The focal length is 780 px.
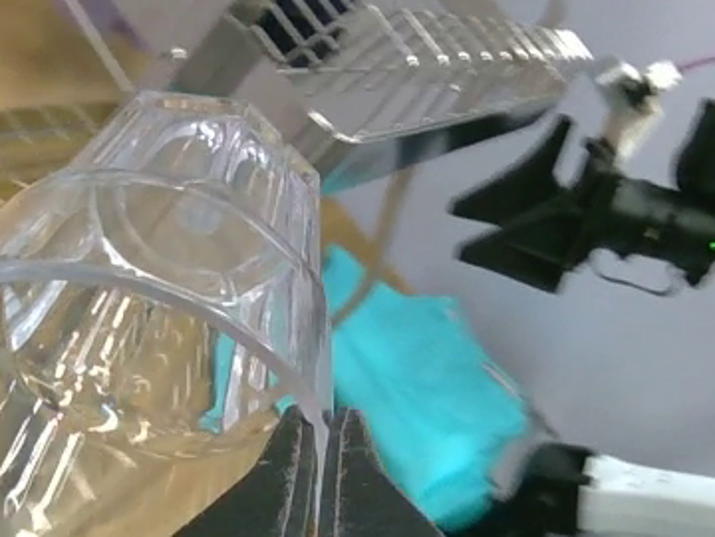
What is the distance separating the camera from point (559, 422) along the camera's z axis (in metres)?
1.037

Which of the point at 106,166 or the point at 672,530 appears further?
the point at 672,530

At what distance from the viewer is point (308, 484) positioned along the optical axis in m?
0.101

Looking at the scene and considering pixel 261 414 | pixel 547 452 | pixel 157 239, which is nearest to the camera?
pixel 157 239

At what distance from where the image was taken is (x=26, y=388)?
16.8 centimetres

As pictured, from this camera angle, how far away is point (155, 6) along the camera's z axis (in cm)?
24.8

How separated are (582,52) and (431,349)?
43.5 centimetres

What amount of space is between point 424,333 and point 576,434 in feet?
0.930

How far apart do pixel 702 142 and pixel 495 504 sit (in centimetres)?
38.4

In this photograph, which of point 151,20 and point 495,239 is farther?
point 495,239

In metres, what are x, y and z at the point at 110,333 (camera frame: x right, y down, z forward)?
(-0.058, 0.015, 0.181)

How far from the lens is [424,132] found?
12.04 inches

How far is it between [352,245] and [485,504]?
0.367 m

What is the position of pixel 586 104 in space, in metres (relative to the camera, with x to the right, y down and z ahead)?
(0.258, -0.183, 0.885)

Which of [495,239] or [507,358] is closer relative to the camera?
[495,239]

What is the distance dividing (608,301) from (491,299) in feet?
0.485

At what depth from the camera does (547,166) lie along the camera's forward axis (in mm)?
647

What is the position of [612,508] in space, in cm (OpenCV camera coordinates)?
(22.9, 21.5, 68.2)

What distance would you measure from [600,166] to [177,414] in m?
0.445

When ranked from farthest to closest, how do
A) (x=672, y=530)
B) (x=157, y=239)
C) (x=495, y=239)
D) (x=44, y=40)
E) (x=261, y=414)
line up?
(x=44, y=40) → (x=672, y=530) → (x=495, y=239) → (x=261, y=414) → (x=157, y=239)

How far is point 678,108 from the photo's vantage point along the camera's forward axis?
86.6 centimetres

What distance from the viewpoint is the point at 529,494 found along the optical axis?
27.92 inches

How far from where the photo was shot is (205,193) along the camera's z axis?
0.153m
